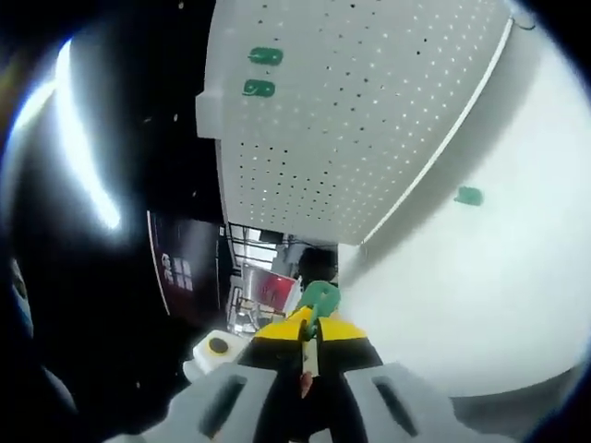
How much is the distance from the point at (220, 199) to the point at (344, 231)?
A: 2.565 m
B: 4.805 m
B

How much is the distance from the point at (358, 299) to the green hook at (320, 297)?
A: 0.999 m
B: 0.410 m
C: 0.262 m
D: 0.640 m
B

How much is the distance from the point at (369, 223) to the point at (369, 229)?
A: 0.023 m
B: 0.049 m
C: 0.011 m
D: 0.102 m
A

